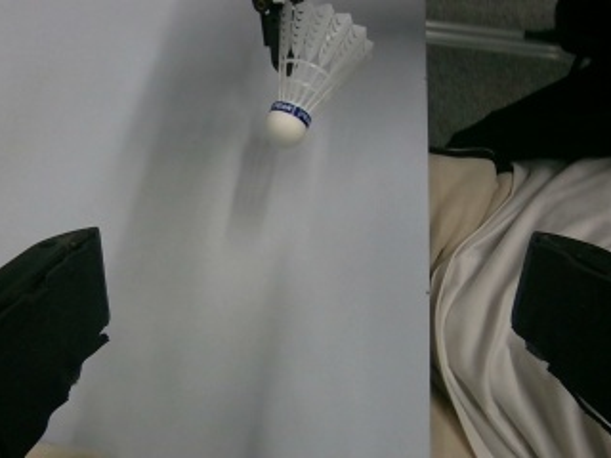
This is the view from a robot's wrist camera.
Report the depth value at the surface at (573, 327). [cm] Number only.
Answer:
7.9
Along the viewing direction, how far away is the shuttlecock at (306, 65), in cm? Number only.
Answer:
24.4
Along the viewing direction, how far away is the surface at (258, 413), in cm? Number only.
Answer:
25.7
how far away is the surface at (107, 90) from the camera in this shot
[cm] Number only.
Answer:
36.1
